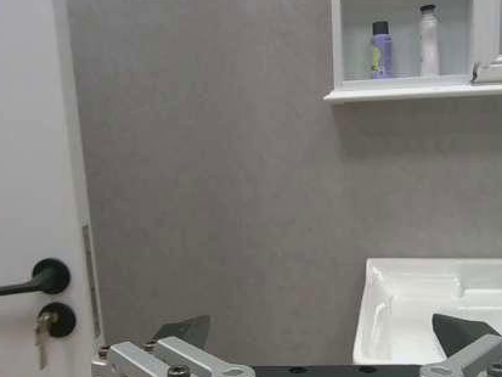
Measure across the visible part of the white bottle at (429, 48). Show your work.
Real size ≈ 14.1 cm
Edge pixels: (428, 5), (430, 74)
Apparent size = √((430 - 428)² + (74 - 5)²) = 69 px
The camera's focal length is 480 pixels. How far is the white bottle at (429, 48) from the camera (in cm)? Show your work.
Depth = focal length × real size / apparent size = 480 × 14.1 / 69 = 98.1 cm
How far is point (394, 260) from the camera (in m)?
1.134
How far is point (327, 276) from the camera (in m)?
1.185
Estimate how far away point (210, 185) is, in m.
1.197
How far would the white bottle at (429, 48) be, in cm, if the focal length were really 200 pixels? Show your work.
Depth = focal length × real size / apparent size = 200 × 14.1 / 69 = 40.9 cm
